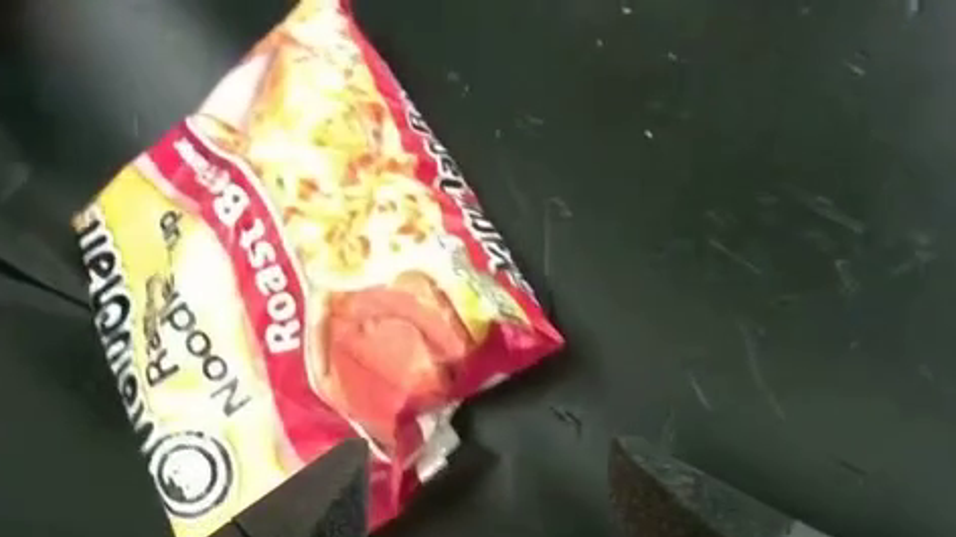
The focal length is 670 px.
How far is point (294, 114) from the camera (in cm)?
16.9
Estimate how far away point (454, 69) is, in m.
0.196
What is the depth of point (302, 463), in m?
0.150
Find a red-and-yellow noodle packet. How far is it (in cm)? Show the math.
Pixel: (312, 300)
Opposite edges: (128, 412), (462, 179)
Size in the image = √((462 − 128)² + (412 − 179)²) = 407 px
Actual size ≈ 10.3 cm
Depth = focal length × actual size ÷ size in the image = 670 × 10.3 ÷ 407 = 17.0 cm
